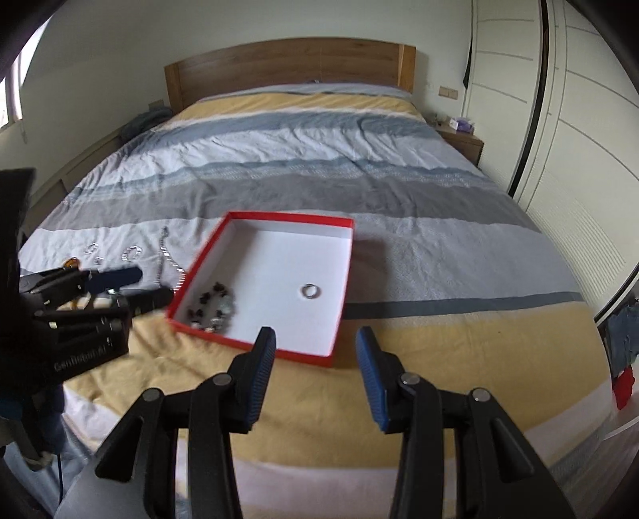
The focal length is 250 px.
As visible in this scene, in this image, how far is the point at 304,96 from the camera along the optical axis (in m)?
1.142

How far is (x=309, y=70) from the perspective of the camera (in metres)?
1.276

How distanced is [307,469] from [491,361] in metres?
0.242

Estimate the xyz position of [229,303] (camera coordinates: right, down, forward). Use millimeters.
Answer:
(-113, 45, 305)

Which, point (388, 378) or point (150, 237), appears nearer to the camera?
point (388, 378)

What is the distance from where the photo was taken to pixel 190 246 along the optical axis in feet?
1.238

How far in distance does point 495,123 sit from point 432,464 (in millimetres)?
1857

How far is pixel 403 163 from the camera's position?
0.600 meters

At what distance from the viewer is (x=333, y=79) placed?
1.317 meters

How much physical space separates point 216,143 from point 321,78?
109.5 centimetres

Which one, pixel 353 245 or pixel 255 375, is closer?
pixel 255 375

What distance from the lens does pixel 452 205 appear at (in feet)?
1.475

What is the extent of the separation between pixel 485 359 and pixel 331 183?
0.432 metres

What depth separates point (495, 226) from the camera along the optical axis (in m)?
0.404

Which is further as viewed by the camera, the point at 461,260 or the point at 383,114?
the point at 383,114

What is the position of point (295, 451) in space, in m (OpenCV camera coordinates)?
(-0.020, 0.172, 0.183)

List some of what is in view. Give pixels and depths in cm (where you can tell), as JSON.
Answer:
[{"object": "striped bedspread", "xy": [320, 168], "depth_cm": 55.7}, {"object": "nightstand", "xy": [459, 138], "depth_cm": 128.1}, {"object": "dark beaded bracelet", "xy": [212, 310]}, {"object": "silver ring", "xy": [310, 290]}, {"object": "wooden headboard", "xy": [288, 68], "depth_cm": 126.1}, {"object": "red-rimmed white box", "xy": [344, 276], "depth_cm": 33.2}]

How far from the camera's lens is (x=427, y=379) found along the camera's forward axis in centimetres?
22.8
